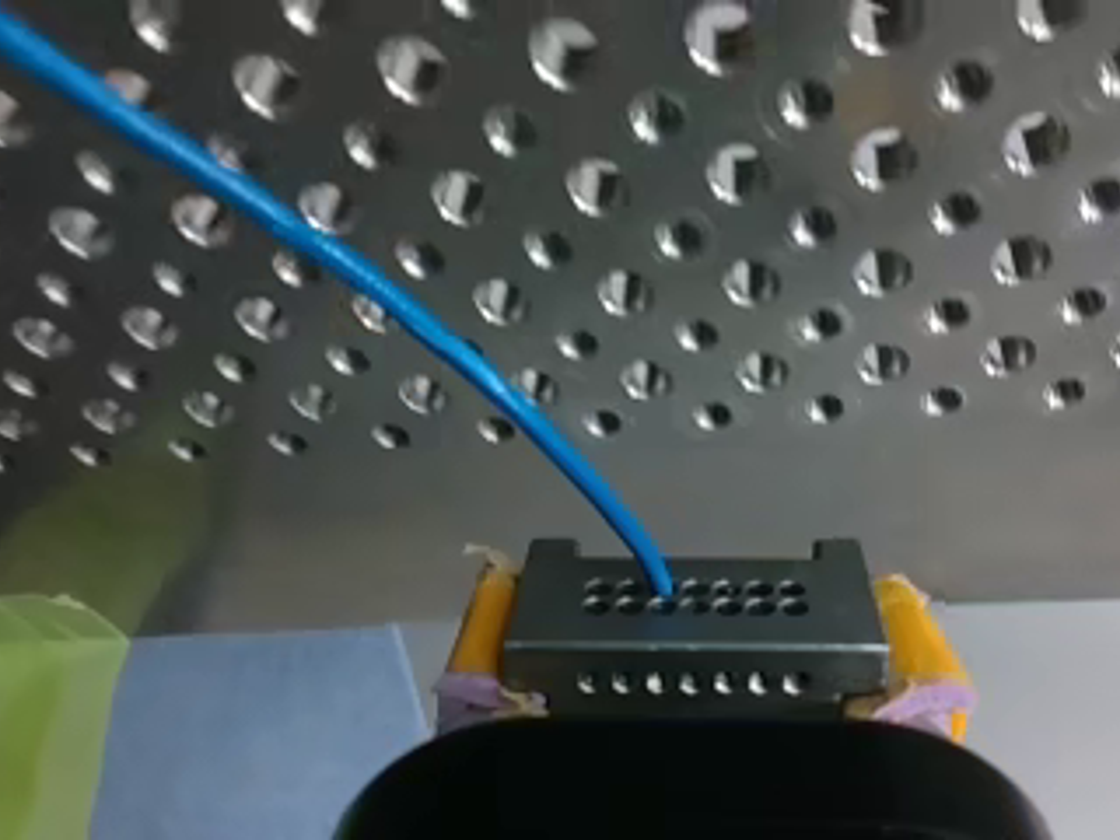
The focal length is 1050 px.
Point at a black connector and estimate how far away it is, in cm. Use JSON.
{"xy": [694, 621], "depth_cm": 11.4}
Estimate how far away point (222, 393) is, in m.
0.19
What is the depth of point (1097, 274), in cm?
15.9
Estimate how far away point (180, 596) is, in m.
0.24
